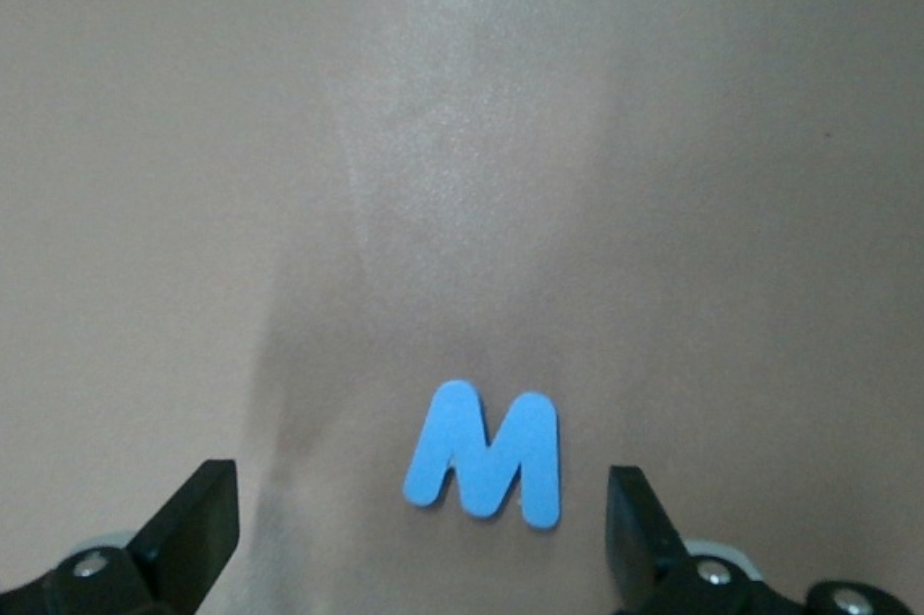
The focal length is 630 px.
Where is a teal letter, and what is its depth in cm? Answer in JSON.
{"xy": [452, 442], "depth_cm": 15.7}
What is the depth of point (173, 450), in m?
0.169
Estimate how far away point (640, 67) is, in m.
0.171
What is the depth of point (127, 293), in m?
0.176
